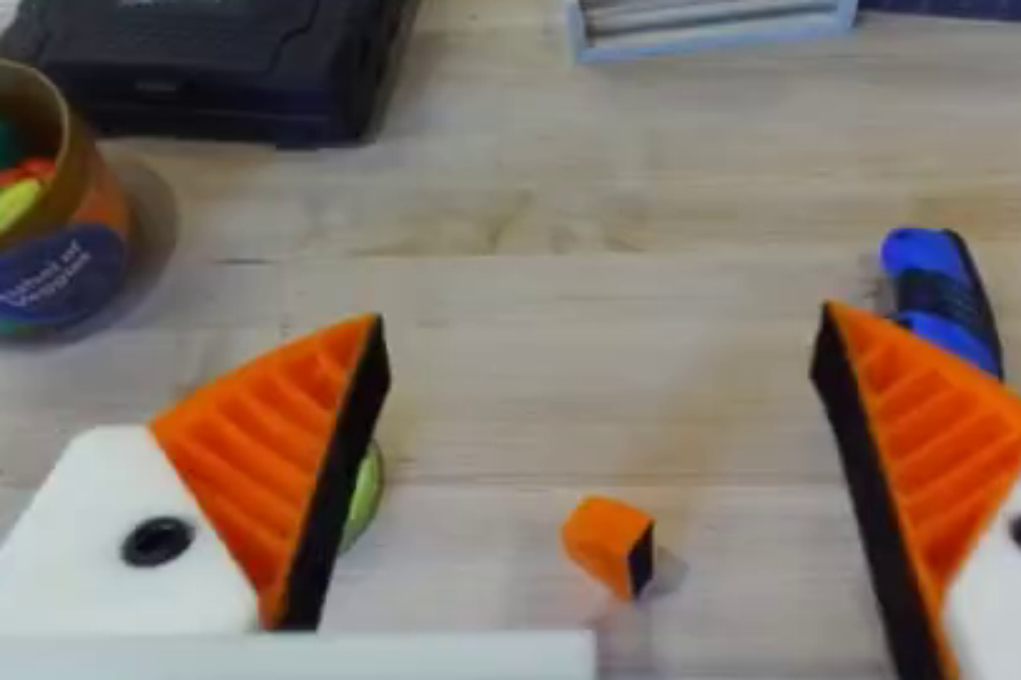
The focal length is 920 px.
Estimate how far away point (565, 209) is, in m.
0.544
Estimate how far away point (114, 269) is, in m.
0.520
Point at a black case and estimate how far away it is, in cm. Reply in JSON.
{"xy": [222, 3], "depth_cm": 56.5}
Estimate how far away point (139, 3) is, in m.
0.568
